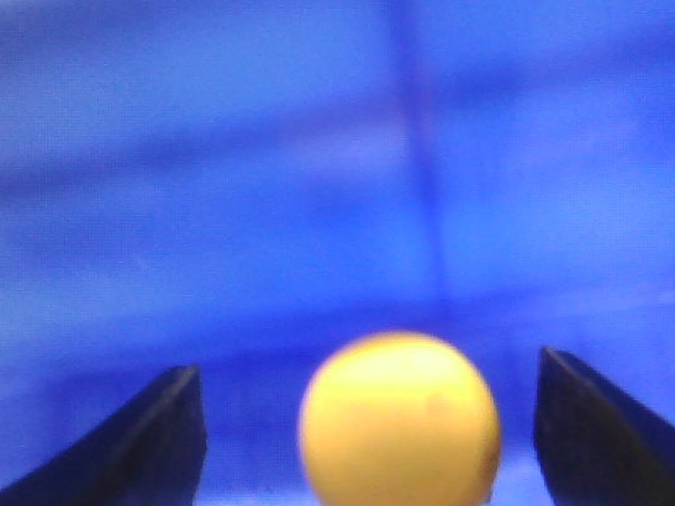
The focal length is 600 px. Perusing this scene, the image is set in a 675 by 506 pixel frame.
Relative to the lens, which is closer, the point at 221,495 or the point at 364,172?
the point at 364,172

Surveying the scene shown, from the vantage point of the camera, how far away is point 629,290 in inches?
6.47

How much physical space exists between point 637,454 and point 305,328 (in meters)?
0.095

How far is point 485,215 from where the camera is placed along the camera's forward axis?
0.350 ft

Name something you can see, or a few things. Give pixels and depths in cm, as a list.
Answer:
- yellow cap (400, 439): 10.9 cm

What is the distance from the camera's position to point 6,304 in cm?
12.7

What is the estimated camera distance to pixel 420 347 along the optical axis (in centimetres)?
11.8

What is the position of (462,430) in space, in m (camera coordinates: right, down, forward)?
(0.022, 0.032, 0.109)

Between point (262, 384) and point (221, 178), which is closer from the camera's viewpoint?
point (221, 178)

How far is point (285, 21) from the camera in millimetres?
61

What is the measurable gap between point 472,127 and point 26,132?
56 mm

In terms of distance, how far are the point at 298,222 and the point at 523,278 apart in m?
0.064

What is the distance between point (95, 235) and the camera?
10.1 centimetres

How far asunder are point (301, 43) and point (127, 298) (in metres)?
0.083

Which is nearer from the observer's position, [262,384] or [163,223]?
[163,223]

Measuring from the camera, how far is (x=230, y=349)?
0.173m

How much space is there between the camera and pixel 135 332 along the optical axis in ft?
0.494

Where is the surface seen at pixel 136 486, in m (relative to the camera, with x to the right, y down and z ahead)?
(-0.029, 0.033, 0.089)
